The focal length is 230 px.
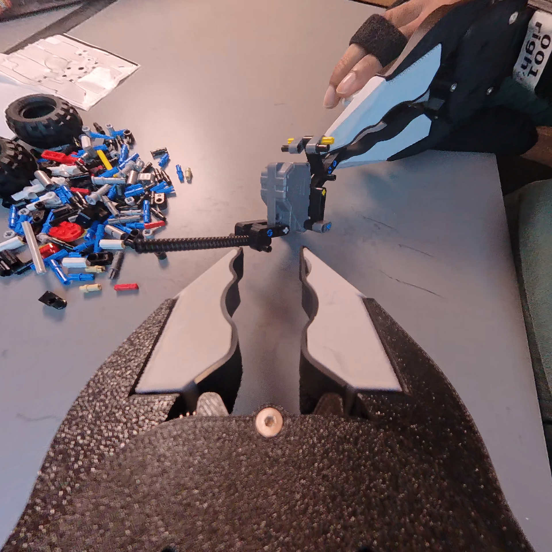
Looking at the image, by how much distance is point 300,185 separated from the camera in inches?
6.30

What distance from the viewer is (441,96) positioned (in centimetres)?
18.7

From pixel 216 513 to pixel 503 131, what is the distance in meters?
0.411

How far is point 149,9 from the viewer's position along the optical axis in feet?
1.189

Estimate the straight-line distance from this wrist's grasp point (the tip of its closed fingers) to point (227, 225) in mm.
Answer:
75

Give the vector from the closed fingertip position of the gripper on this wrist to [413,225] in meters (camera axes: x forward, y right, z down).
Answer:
(0.070, 0.132, -0.034)

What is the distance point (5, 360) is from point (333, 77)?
1.035 ft

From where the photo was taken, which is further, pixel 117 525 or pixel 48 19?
pixel 48 19

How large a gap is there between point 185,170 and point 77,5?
1.269 feet

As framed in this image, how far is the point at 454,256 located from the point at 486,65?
5.71 inches

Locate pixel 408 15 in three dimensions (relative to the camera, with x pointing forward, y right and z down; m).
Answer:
(0.177, 0.102, -0.199)

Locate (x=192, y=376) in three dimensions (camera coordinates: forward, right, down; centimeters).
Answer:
(6.5, -2.4, 2.8)

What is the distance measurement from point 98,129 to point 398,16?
288mm

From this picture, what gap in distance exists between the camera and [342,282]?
105mm

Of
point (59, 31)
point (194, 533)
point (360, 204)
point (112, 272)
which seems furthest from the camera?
point (59, 31)

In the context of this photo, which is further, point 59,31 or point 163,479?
point 59,31

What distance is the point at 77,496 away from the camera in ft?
0.141

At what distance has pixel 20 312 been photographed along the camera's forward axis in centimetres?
16.2

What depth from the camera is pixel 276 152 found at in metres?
0.250

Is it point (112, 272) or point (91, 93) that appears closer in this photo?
point (112, 272)

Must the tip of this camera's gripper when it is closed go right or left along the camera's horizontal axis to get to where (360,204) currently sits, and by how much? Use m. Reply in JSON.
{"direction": "right", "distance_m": 0.084}

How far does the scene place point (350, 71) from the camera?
18.1 cm

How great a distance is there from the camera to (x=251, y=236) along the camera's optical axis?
151mm

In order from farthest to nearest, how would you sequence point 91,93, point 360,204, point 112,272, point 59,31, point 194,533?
point 59,31
point 91,93
point 360,204
point 112,272
point 194,533

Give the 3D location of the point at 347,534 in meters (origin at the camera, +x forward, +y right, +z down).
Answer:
(0.038, 0.012, 0.042)

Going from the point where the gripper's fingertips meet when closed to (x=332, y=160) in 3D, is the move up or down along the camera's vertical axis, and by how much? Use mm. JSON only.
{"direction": "up", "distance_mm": 77}

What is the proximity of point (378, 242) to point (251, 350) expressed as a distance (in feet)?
0.482
